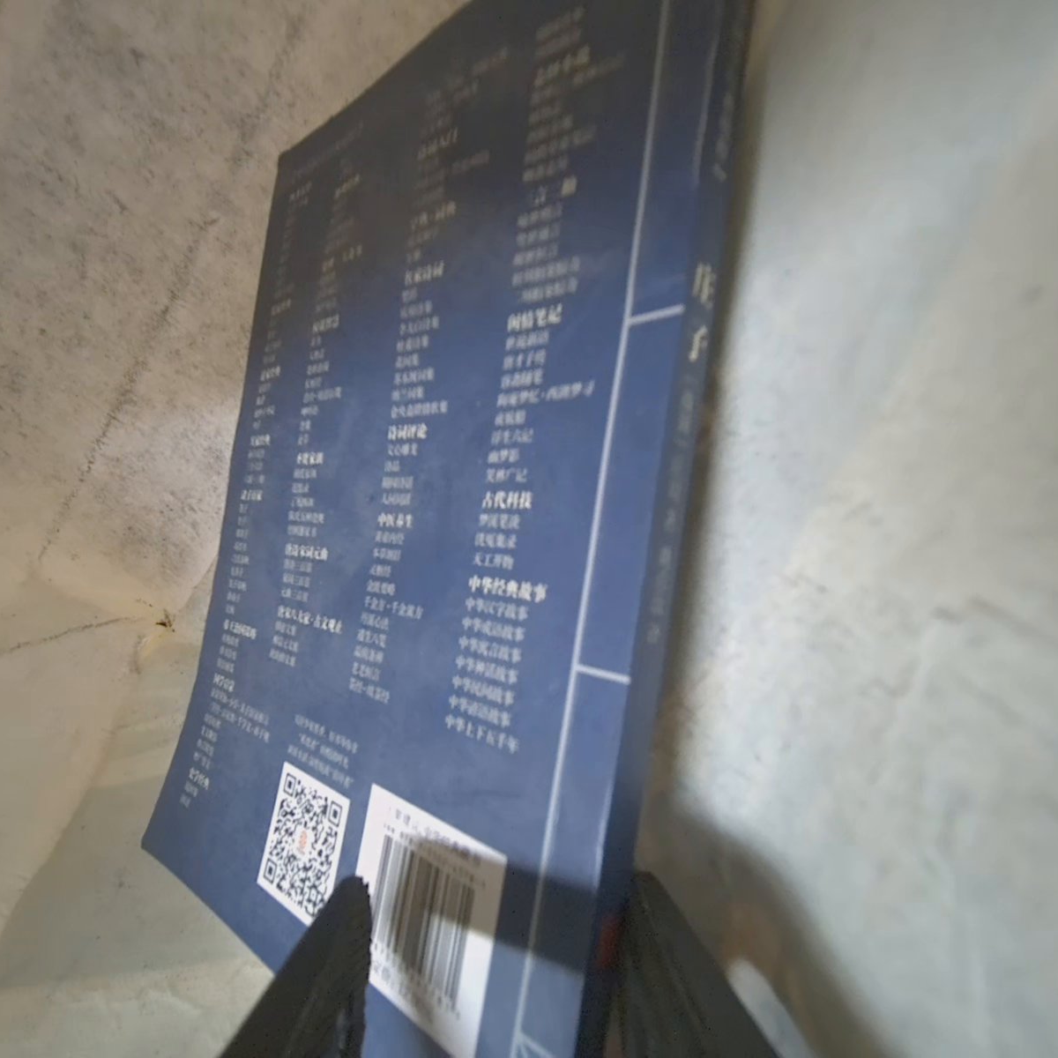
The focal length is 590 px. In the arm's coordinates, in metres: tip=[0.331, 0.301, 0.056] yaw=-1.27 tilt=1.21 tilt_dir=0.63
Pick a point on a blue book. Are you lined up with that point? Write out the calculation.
Blue book: at (420, 725)
Going straight down, the gripper lands at: (500, 888)
Gap right in the picture ≈ -0.015 m
Gap up in the picture ≈ 0.027 m
Picture right, in the arm's axes = (cos(yaw), sin(yaw)) = (cos(-1.27), sin(-1.27)) = (0.296, -0.955)
Picture up, in the arm's axes = (-sin(yaw), cos(yaw)) = (0.955, 0.296)
Move = gap right × picture right + gap up × picture up = -0.015 × (0.296, -0.955) + 0.027 × (0.955, 0.296) = (0.021, 0.022) m
Target = tip + move = (0.331, 0.301) + (0.021, 0.022) = (0.352, 0.323) m
Distance to move = √(0.021² + 0.022²) = 0.030 m
Lined up (within 0.02 m)? 0.030 ≥ 0.02, so no
